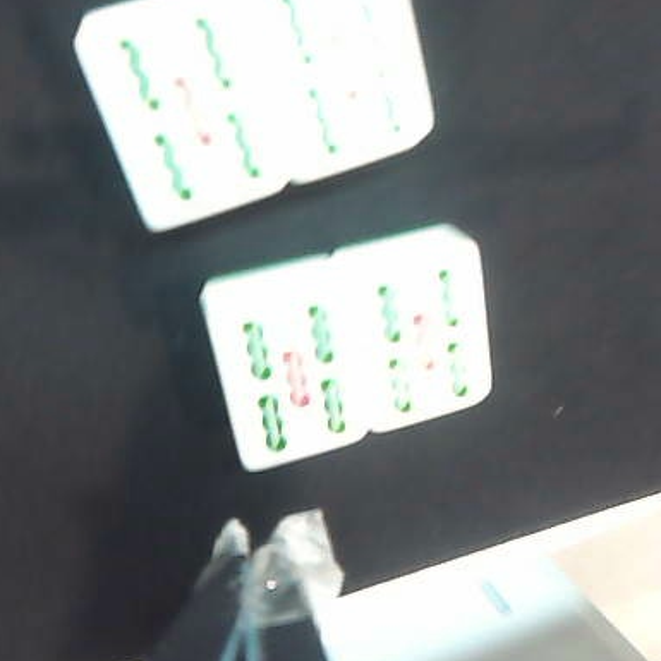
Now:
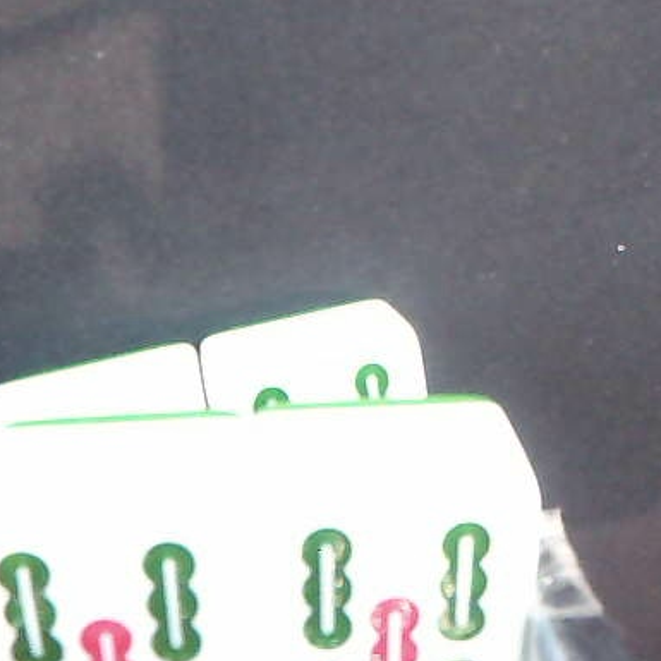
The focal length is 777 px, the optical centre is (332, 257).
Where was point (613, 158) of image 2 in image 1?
out of view
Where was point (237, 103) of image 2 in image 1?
out of view
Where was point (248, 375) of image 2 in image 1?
out of view
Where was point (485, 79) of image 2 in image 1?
out of view
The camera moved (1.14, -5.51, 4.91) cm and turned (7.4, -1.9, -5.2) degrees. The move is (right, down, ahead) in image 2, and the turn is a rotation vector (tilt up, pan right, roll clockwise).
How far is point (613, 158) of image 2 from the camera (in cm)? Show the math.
Same point in image 1: out of view, so can't triangulate
Depth ≈ 14.3 cm
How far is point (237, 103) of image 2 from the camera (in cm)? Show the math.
Same point in image 1: out of view, so can't triangulate
Depth ≈ 12.7 cm
